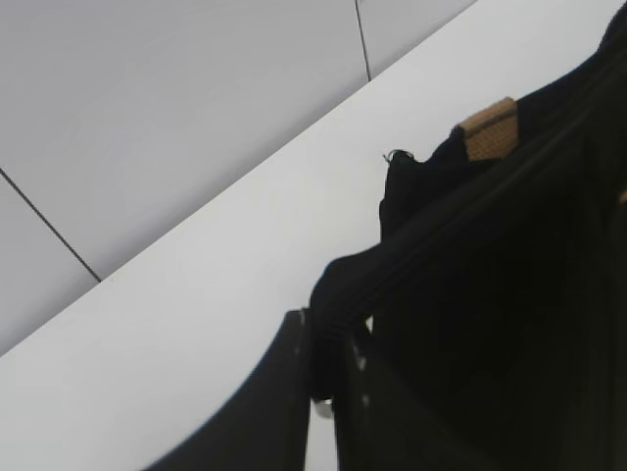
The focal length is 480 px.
<question>From the camera's point of view, is the spot at (170, 423) or the spot at (461, 57) farther away? Answer in a sentence.</question>
<answer>The spot at (461, 57) sits farther back.</answer>
<question>From the camera's point of view, is the spot at (14, 386) or the spot at (427, 110) farther away? Answer in a sentence.</question>
<answer>The spot at (427, 110) sits farther back.</answer>
<question>From the camera's point of view, is the spot at (158, 426) or the spot at (289, 51) farther away? Answer in a sentence.</question>
<answer>The spot at (289, 51) sits farther back.</answer>
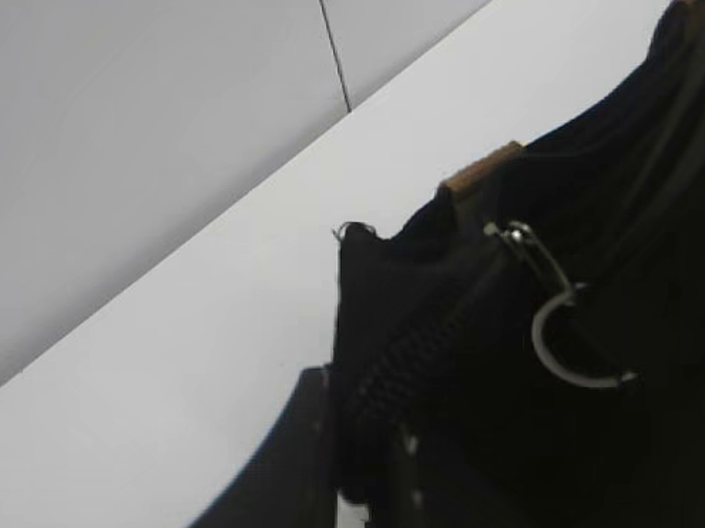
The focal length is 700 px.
<question>From the camera's point of view, is the spot at (473, 100) or the white wall at (101, 130) farther away? Answer in a sentence.</question>
<answer>The spot at (473, 100) sits farther back.</answer>
<question>From the camera's point of view, is the spot at (279, 46) or the spot at (79, 484) farther away? Answer in a sentence.</question>
<answer>The spot at (279, 46) sits farther back.</answer>
<question>From the camera's point of view, is the spot at (192, 188) or the spot at (127, 431) farther away? Answer in a sentence.</question>
<answer>The spot at (192, 188) sits farther back.</answer>
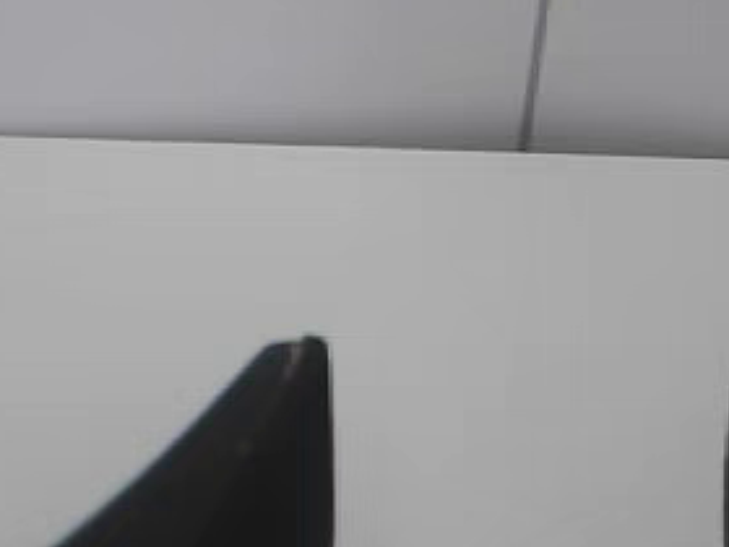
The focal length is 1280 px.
<question>From the camera's point of view, is the spot at (522, 363) or the spot at (566, 19) farther away? Answer in a sentence.</question>
<answer>The spot at (566, 19) sits farther back.</answer>
<question>From the camera's point of view, is the spot at (522, 175) or the spot at (652, 428) farther away? Answer in a sentence.</question>
<answer>The spot at (522, 175) sits farther back.</answer>
